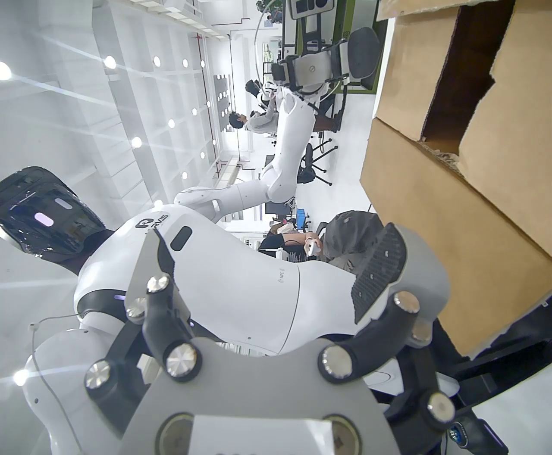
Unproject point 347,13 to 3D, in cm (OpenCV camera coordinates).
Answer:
(44.8, -122.7, 111.0)

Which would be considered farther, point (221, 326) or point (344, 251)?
point (344, 251)

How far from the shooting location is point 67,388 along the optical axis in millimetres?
230

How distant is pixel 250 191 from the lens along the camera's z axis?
25.25 inches

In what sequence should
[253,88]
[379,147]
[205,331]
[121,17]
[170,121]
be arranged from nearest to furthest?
[379,147], [205,331], [253,88], [121,17], [170,121]

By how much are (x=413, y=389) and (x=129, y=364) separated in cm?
9.2

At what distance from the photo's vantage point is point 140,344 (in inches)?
2.79

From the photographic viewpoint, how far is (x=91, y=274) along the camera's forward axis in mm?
352

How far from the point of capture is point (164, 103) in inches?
186.64

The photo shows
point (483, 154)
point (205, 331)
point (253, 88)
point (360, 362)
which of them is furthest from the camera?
point (253, 88)

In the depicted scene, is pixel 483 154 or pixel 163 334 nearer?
pixel 163 334

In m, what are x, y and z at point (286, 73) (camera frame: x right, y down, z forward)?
(0.021, -0.218, 0.293)

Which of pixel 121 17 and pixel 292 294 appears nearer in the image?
pixel 292 294

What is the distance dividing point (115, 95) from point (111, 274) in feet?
16.32

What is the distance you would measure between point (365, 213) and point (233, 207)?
0.59 metres

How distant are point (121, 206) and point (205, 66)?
461.8 cm

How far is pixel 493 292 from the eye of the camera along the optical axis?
0.13 meters

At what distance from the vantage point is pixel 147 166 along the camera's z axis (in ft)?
14.89

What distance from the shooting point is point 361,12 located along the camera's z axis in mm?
1346

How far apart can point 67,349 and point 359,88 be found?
6.425 feet

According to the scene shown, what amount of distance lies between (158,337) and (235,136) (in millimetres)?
6795

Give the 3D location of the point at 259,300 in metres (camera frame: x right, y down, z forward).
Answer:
(-0.025, 0.157, 0.406)

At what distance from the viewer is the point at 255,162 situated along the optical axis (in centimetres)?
620.6
